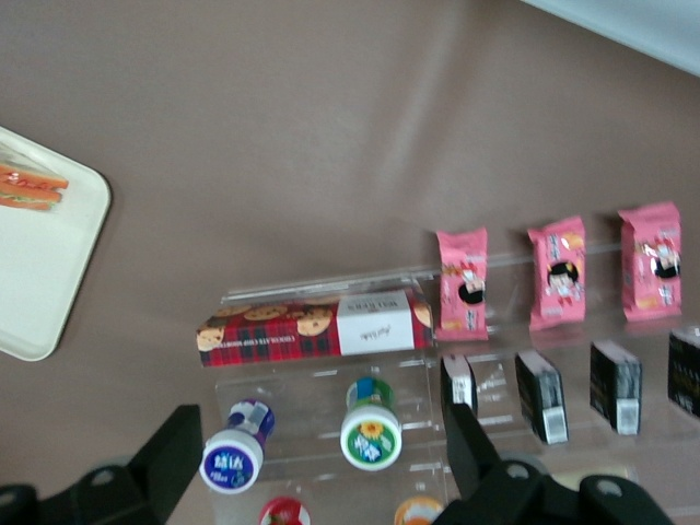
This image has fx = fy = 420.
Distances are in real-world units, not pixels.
Between point column 394, row 146 and point column 240, row 120, the distance is 18.8 centimetres.
The 3D distance between point column 56, row 41 and point column 553, row 84 comes to 59.2 centimetres.
Along the camera's viewing axis, point column 56, row 41 is 49.8 centimetres out.
Point column 419, row 53 is at a depth of 48.9 centimetres.
In the real scene, point column 266, row 111 and point column 419, row 53 are separated by 19.3 centimetres, point to point.
The estimated depth of point column 240, row 120 from the camera is 50.6 centimetres.
Along the camera's viewing axis, point column 152, row 28 is 49.4 centimetres out.
